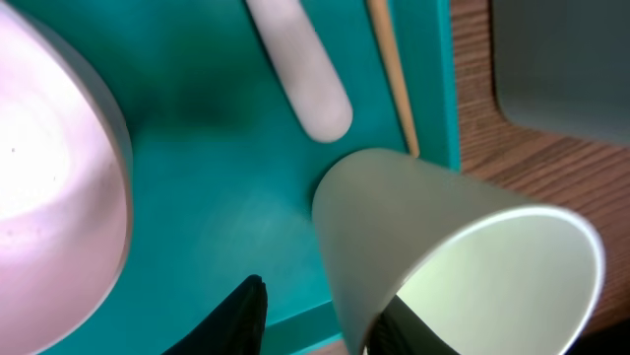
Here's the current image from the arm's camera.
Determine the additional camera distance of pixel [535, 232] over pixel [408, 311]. Roughly 3 cm farther from the camera.
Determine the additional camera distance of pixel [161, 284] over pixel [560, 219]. Roughly 8 cm farther from the camera.
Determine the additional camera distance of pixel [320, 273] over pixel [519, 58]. Roughly 4 cm farther from the camera.
